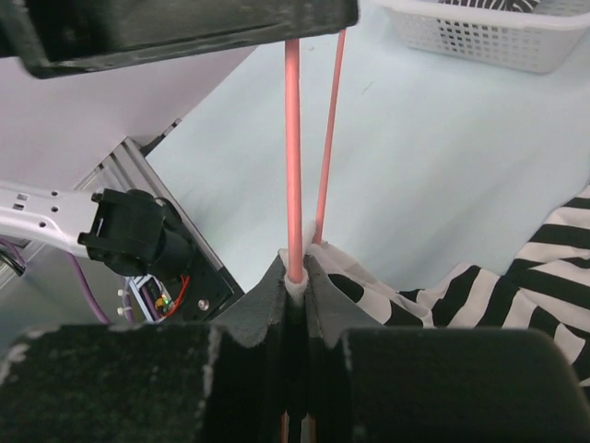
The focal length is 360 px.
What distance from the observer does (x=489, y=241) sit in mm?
367

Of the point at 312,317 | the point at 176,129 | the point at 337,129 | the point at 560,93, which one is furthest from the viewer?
the point at 176,129

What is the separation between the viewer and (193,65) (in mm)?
669

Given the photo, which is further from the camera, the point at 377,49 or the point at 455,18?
the point at 377,49

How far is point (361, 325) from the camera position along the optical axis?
0.081 meters

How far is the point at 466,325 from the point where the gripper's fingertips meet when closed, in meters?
0.253

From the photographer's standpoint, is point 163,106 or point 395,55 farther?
point 163,106

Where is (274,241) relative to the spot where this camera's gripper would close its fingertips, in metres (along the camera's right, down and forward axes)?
(-0.031, 0.006, 0.319)

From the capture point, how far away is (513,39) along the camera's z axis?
37.1 cm

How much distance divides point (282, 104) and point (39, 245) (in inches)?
20.29

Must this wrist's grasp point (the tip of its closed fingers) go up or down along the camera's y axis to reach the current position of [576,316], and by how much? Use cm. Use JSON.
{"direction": "down", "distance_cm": 6.0}

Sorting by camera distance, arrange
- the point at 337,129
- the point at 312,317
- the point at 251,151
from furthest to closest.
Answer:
the point at 251,151 → the point at 337,129 → the point at 312,317

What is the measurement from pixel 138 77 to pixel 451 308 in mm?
612

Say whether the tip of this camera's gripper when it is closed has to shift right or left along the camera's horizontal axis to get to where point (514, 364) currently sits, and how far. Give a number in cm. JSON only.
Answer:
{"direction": "right", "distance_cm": 2.1}

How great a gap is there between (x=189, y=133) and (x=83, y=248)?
31.9 centimetres

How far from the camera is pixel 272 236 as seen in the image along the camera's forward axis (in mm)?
471

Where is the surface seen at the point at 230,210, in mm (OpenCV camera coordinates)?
(-98, -19, 517)

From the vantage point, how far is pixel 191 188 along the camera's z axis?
0.567m

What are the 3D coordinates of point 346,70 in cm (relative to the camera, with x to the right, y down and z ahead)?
(7.1, -23.1, 54.2)

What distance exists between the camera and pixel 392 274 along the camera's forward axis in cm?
39.1

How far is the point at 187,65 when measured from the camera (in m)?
0.662

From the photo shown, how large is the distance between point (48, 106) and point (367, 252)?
55.0 cm

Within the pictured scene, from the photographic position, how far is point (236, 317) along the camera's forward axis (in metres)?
0.086

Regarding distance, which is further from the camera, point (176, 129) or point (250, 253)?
point (176, 129)

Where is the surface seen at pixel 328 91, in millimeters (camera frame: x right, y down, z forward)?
(44, -197, 537)

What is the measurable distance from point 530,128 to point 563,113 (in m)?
0.036

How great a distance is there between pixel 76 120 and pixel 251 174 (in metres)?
0.335
